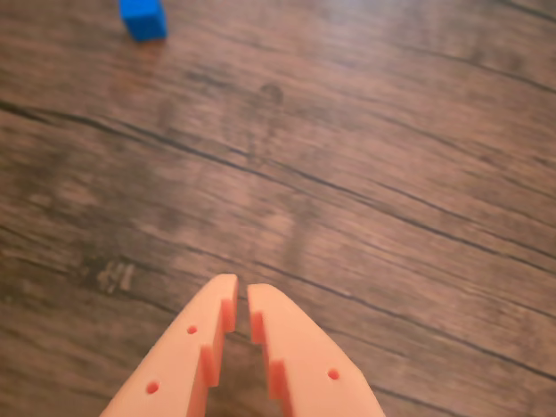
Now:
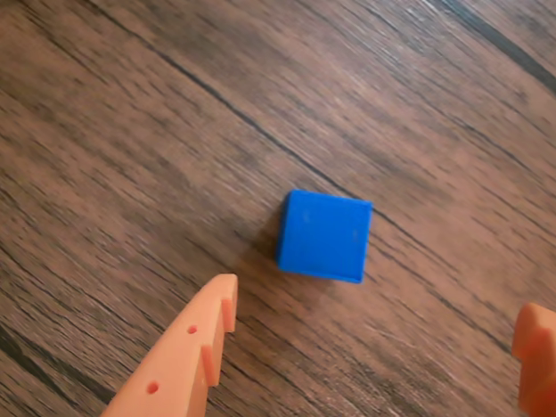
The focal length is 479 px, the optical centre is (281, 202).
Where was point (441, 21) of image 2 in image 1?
out of view
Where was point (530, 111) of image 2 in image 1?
out of view
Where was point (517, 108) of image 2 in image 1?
out of view
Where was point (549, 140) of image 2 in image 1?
out of view
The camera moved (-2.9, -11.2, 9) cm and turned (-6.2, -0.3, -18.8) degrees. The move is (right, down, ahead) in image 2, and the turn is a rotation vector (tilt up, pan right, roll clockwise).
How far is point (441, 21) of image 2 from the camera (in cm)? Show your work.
Match in image 1: out of view, so can't triangulate
Depth by eye ~ 14.3 cm
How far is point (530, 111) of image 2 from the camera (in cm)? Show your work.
Match in image 1: out of view, so can't triangulate
Depth by eye ~ 14.2 cm
